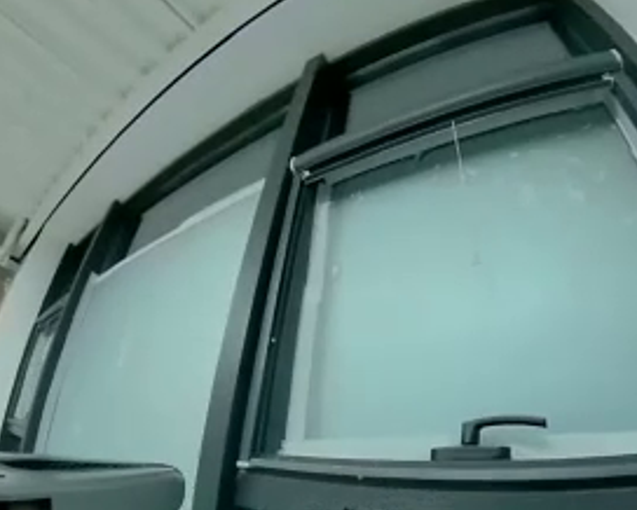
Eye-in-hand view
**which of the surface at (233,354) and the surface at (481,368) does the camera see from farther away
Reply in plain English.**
In this photo, of the surface at (233,354) and the surface at (481,368), the more distant one is the surface at (233,354).

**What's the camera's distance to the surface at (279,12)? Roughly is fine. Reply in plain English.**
Along the camera's viewing axis, the surface at (279,12) is 1.32 metres out.

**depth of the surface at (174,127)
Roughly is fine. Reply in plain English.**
The surface at (174,127) has a depth from the camera of 1.82 metres.

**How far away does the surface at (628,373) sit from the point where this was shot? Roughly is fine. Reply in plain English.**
Relative to the camera, the surface at (628,373) sits at a depth of 0.37 metres.

